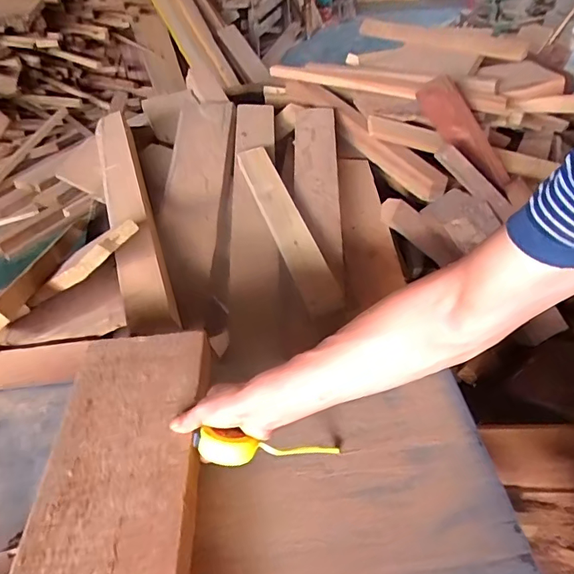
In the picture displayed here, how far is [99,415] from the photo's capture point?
620 millimetres

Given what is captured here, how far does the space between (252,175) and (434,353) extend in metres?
0.951

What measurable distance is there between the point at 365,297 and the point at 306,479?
0.744m

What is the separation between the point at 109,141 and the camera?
1500 mm

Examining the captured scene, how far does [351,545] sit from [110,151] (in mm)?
1378

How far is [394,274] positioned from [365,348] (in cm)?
85.4

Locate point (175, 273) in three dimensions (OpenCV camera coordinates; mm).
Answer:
(-269, -33, 1158)

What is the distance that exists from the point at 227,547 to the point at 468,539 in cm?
26.6

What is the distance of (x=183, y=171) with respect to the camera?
131.7cm

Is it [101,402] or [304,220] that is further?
[304,220]

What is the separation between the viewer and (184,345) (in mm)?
703

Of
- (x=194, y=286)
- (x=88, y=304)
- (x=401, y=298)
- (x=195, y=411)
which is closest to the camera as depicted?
(x=401, y=298)

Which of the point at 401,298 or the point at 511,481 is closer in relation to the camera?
the point at 401,298

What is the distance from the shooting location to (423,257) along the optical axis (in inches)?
63.90

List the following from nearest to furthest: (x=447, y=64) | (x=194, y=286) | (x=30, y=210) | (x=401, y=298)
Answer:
1. (x=401, y=298)
2. (x=194, y=286)
3. (x=447, y=64)
4. (x=30, y=210)

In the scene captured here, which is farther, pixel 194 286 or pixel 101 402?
pixel 194 286

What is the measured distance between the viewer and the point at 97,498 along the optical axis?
536 mm

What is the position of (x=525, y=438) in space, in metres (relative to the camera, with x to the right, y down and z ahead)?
(0.603, 0.381, 1.207)

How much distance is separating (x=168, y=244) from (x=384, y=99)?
2.790ft

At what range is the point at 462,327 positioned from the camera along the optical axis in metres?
0.414

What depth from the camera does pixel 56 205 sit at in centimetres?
247.7

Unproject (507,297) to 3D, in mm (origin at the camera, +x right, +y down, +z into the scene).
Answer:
(172, 9, 372)

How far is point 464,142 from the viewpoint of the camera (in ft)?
4.386
